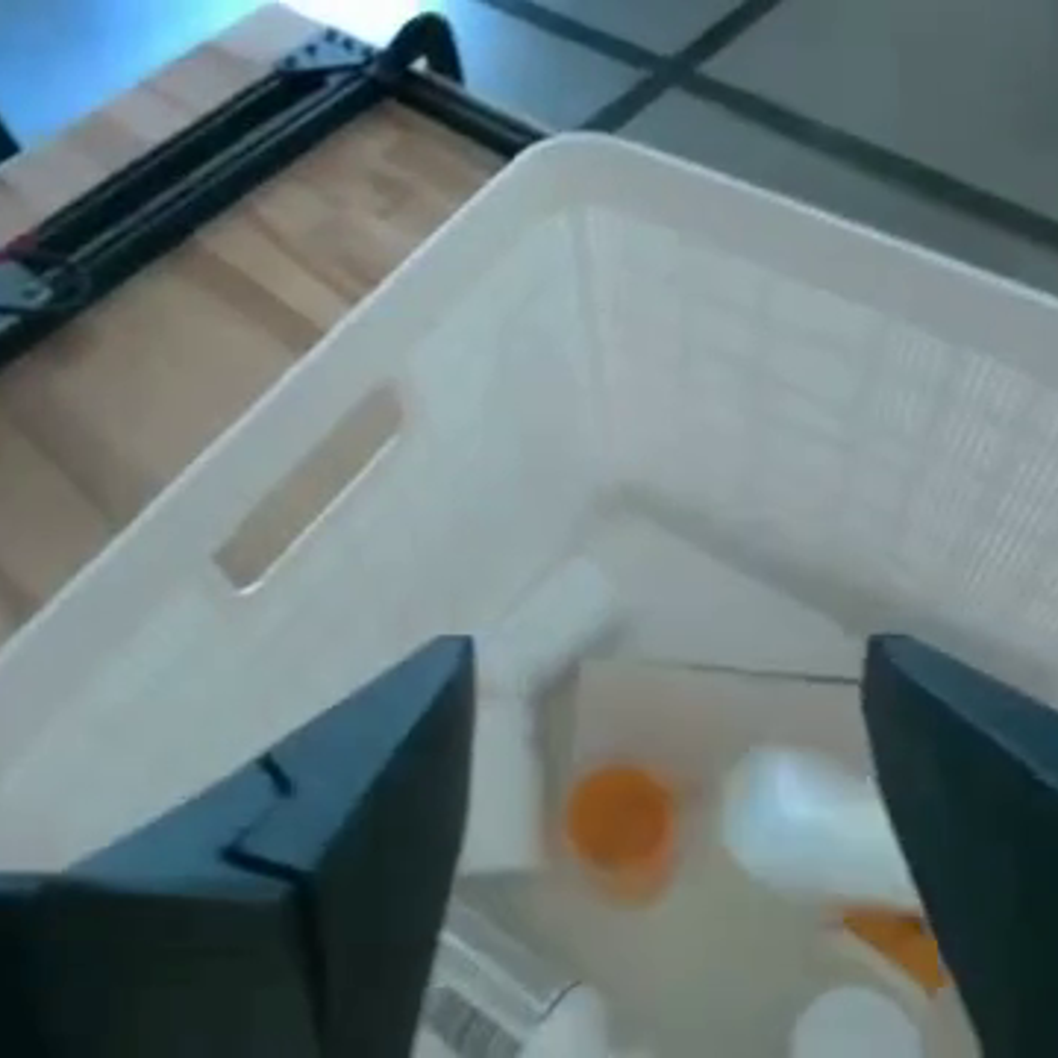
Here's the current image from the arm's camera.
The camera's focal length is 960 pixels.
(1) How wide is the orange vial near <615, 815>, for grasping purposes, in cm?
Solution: approx. 4 centimeters
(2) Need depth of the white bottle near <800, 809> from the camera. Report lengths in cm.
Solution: approx. 36 centimeters
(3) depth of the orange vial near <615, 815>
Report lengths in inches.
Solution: approx. 15 inches
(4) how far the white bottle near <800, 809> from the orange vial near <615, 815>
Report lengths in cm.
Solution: approx. 7 centimeters
